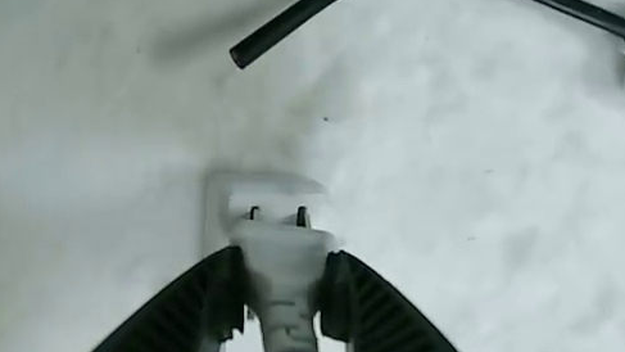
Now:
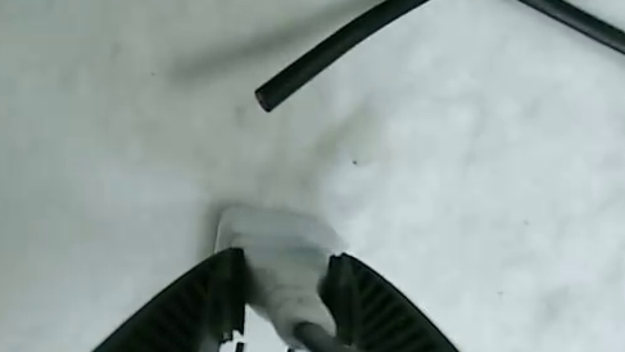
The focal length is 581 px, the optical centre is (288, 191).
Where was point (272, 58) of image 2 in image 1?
[245, 32]
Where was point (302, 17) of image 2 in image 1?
out of view
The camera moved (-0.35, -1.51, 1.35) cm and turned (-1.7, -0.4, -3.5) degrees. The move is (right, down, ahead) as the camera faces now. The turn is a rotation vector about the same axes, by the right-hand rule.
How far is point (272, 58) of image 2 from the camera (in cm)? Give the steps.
In image 1: (245, 32)
Lens distortion: small
With the camera's turn undone = (245, 32) rotated by (1.7, 0.4, 3.5) degrees = (259, 11)
Shift in y = 11 - 58 = -47 px
Pixels from centre = 11 - 191 = -180 px
Depth = (focal length × move down - pixels from centre × move ahead) / shift = (581 × (-1.51) - (-180) × 1.35) / (-47) = (-877.31 - (-243)) / (-47) = -634.31 / (-47) = 13.5 cm
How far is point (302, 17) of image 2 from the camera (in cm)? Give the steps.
In image 1: out of view, so can't triangulate
Depth ≈ 13.4 cm
